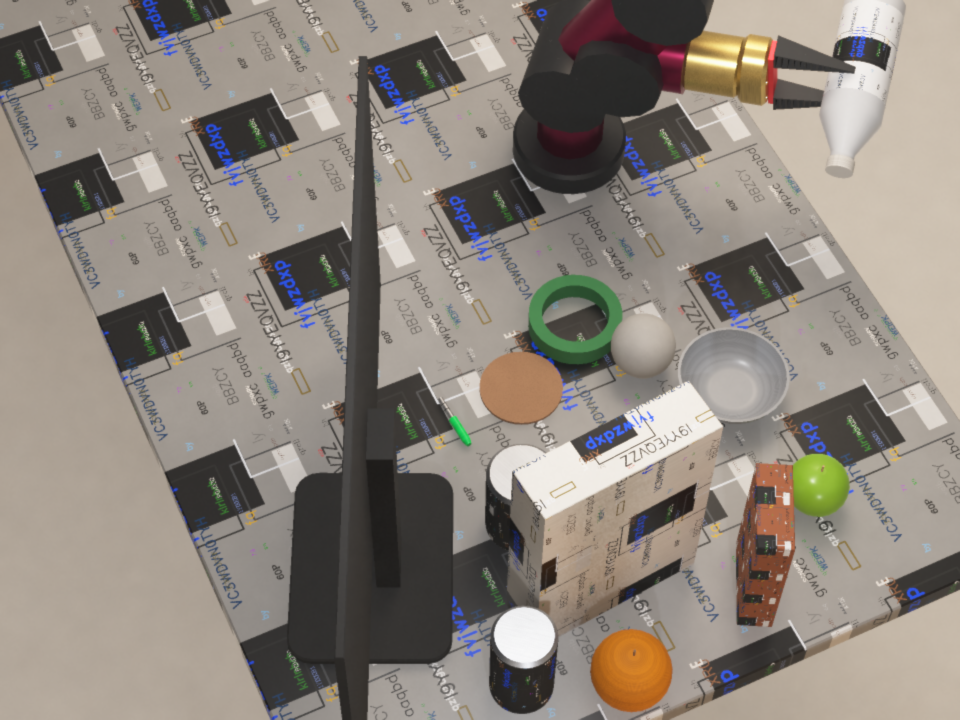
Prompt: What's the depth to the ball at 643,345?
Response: 7.3 ft

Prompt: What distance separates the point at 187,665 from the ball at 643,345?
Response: 3.0 ft

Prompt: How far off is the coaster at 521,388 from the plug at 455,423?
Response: 0.3 ft

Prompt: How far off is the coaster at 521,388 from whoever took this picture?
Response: 7.4 ft

